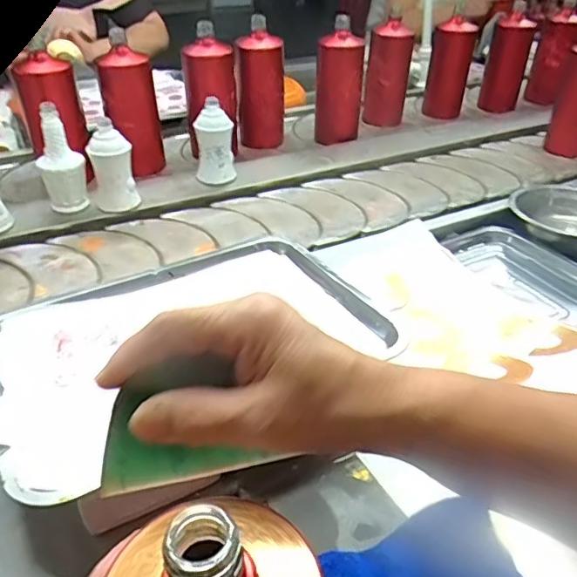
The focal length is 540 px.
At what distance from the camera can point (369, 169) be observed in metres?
0.955

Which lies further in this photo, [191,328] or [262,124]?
[262,124]

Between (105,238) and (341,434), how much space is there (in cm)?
58.6

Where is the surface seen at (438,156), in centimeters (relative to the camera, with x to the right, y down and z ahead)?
(28.0, -24.6, 101.0)

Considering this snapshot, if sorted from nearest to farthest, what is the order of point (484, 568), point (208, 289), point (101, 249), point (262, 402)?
1. point (262, 402)
2. point (484, 568)
3. point (208, 289)
4. point (101, 249)

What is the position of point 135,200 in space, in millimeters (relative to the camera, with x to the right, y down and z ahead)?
(-222, -128, 786)

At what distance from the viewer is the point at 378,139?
3.791 ft

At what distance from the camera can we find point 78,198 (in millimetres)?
757

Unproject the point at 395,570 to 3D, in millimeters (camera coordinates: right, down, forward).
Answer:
(68, 179, 345)

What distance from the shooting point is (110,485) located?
24.0 cm

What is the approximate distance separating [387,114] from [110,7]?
32.73 inches

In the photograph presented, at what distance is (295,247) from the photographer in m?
0.642

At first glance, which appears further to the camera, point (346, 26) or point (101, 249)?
point (346, 26)

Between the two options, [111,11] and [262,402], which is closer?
[262,402]

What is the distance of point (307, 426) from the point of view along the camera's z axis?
0.218m

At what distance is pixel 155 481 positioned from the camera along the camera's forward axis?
24.4 centimetres

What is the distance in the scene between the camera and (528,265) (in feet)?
2.366

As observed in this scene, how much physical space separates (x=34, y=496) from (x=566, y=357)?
484mm

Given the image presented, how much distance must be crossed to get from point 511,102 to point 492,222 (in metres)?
0.666

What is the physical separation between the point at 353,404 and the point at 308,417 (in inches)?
0.76

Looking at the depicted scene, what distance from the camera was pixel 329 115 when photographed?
106.1 centimetres

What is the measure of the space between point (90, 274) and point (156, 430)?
1.564ft

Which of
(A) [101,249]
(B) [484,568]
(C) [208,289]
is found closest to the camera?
(B) [484,568]
